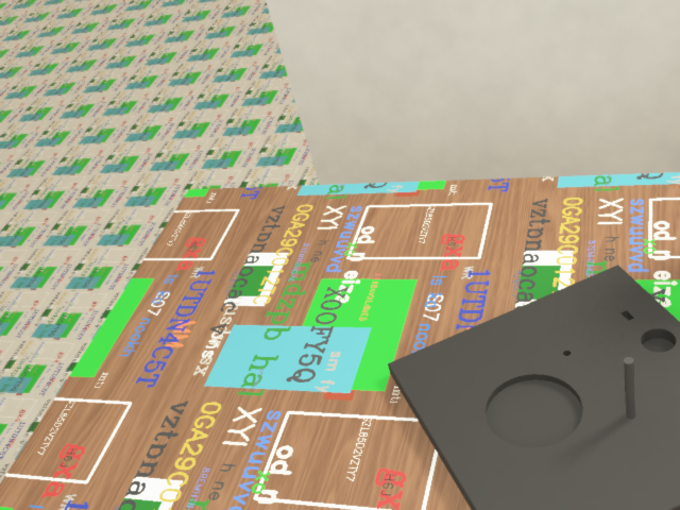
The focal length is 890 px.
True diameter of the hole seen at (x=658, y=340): 1.9 cm
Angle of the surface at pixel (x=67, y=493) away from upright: 90 deg
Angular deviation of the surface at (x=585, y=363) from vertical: 90 deg
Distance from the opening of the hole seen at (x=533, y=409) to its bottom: 0.5 cm
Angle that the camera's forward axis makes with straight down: 53 deg
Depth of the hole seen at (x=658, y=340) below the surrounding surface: 0.8 cm
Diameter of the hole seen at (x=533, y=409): 5.3 cm
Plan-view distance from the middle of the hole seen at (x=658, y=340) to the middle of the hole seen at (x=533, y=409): 8.6 cm
